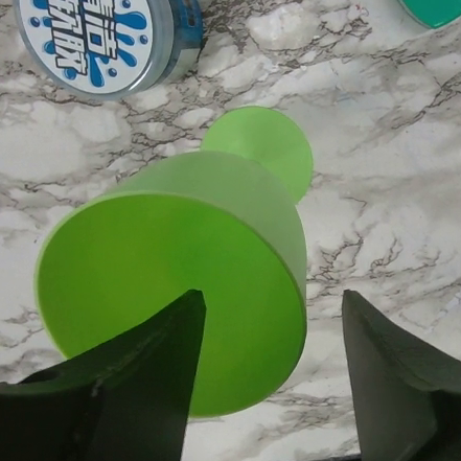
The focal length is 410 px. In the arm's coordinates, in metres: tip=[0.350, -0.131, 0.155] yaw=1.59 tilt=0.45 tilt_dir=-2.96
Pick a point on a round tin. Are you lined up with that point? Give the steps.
Round tin: pixel (104, 44)
Spot straight below the gripper: (297, 192)
Offset right in the image ≈ -0.081 m
Offset up in the image ≈ 0.086 m
Image right, in the arm's axes = (cos(yaw), sin(yaw)) = (cos(1.59), sin(1.59)) = (-0.019, 1.000)
Image up, in the arm's axes = (-sin(yaw), cos(yaw)) = (-1.000, -0.019)
Move = offset right × image right + offset up × image up = -0.081 × (-0.019, 1.000) + 0.086 × (-1.000, -0.019) = (-0.084, -0.083) m
New position = tip + move = (0.350, -0.131) + (-0.084, -0.083) = (0.266, -0.214) m
Length of the move = √((-0.084)² + (-0.083)²) = 0.118 m
Lined up (within 0.02 m)? 0.118 ≥ 0.02, so no
